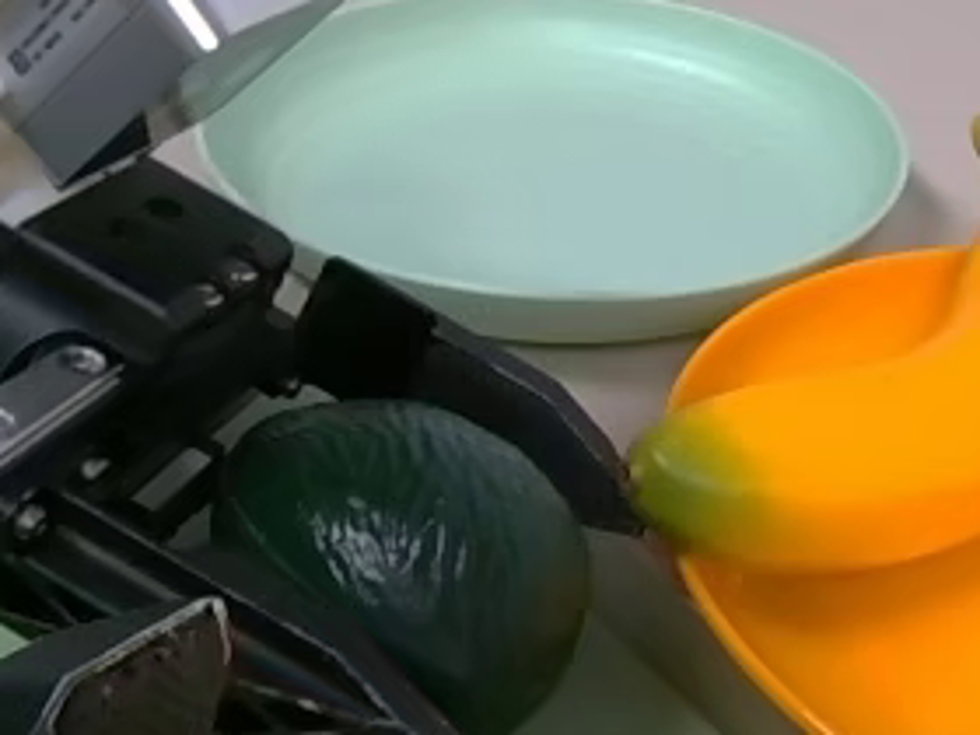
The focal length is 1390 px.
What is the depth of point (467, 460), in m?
0.210
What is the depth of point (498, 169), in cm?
39.0
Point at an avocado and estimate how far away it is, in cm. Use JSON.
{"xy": [390, 509], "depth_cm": 20.1}
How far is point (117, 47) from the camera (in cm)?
17.2
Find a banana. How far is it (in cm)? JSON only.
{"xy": [859, 467], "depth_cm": 24.0}
